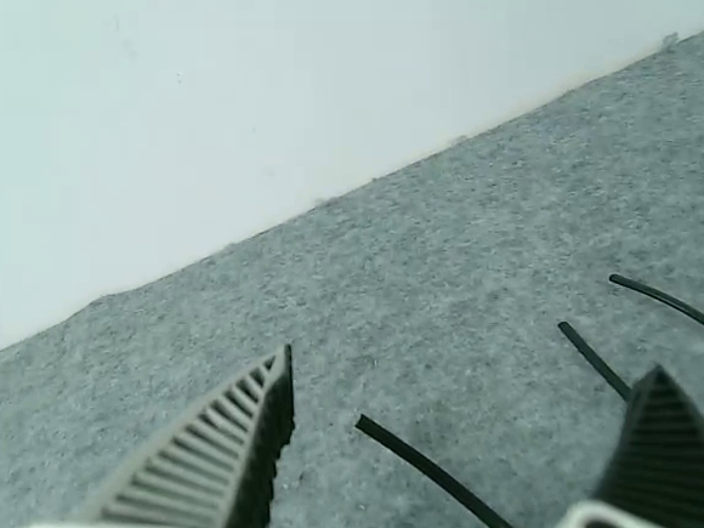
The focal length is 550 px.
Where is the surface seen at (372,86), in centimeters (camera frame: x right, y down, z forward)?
(1.5, -13.0, 40.4)

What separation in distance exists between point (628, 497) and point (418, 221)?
0.297 metres

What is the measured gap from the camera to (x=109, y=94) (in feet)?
1.171

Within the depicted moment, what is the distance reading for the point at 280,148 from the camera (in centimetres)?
41.2

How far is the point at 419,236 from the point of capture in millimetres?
363

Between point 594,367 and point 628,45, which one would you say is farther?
point 628,45

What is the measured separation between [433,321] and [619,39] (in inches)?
11.85

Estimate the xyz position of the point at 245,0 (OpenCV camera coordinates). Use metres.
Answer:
(-0.067, -0.167, 0.348)

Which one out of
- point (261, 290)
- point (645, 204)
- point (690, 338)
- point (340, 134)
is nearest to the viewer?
point (690, 338)

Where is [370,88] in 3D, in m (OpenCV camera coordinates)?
(0.014, -0.130, 0.405)

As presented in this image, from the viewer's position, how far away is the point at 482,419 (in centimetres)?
25.0

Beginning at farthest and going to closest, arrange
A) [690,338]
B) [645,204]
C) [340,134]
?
[340,134], [645,204], [690,338]

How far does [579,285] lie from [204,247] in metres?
0.283

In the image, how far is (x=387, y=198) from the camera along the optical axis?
0.406m

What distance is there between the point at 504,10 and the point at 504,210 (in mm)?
156

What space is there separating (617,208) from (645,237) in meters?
0.030

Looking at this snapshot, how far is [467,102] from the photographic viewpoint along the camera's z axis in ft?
1.424

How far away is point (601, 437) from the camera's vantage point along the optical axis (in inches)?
8.84

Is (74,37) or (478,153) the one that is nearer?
(74,37)

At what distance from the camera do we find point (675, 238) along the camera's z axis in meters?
0.293

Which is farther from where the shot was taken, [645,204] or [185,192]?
[185,192]

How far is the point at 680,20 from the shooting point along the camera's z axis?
1.458 feet

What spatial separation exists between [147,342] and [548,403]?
25.8 centimetres
